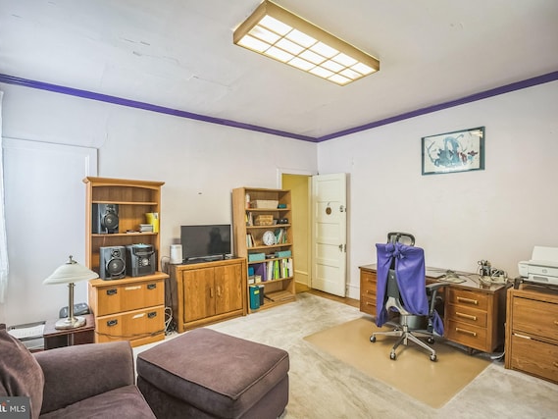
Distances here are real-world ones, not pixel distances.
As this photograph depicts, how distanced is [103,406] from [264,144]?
3.84m

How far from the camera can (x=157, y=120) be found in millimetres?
3632

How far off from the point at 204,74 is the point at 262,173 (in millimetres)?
2013

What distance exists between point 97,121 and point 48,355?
254 cm

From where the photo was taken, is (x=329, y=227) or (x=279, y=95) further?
(x=329, y=227)

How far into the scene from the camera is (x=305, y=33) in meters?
2.07

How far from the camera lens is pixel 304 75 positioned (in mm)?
2849

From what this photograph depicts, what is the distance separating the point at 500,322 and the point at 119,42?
4196mm

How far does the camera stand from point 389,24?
6.81ft

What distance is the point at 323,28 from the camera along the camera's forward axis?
2.13 meters

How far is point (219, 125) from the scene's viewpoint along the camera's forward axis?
415 cm

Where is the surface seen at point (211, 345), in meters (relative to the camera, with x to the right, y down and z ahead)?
(-0.47, 0.94, 2.03)

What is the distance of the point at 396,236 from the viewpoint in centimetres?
396

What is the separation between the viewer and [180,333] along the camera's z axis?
3346 mm

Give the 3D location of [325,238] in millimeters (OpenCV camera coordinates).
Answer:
(782, 501, 5022)

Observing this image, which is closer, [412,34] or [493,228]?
[412,34]

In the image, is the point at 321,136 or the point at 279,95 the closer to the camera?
the point at 279,95

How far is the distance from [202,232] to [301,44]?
2.47 metres

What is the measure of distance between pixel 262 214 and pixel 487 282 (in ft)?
9.56

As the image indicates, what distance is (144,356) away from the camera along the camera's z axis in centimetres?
191

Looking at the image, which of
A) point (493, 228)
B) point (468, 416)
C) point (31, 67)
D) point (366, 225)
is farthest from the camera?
point (366, 225)

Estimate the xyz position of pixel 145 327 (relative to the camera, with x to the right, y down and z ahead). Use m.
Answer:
(-1.40, 1.23, 3.06)

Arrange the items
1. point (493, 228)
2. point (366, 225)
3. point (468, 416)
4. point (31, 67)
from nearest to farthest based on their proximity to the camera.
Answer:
point (468, 416)
point (31, 67)
point (493, 228)
point (366, 225)
